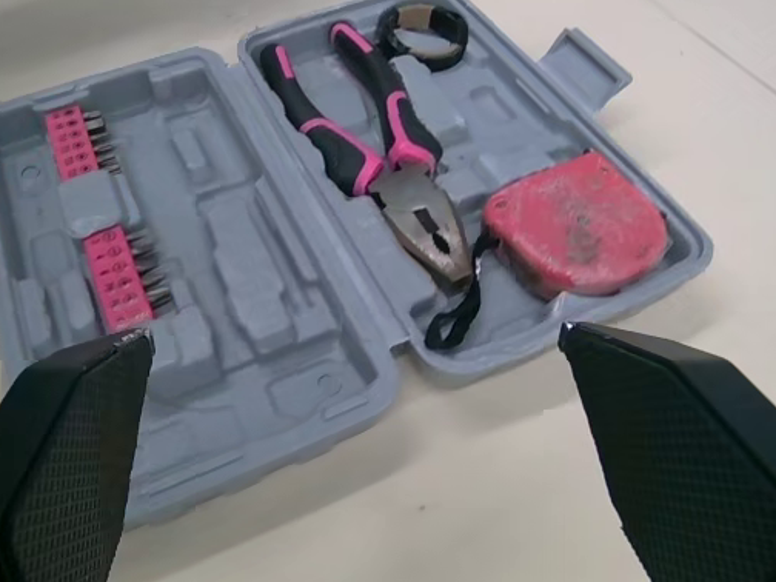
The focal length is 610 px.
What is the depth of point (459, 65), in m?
0.29
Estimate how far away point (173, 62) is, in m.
0.28
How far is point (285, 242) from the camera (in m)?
0.23
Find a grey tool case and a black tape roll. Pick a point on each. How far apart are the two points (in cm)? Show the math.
Grey tool case: at (299, 294), depth ≈ 22.1 cm
Black tape roll: at (422, 17), depth ≈ 30.8 cm
Offset in the image plane ≈ 15.4 cm
Depth offset = 30.8 − 22.1 = 8.7 cm
Distance = √(offset in the image plane² + depth offset²) = √(15.4² + 8.7²) = 17.7 cm
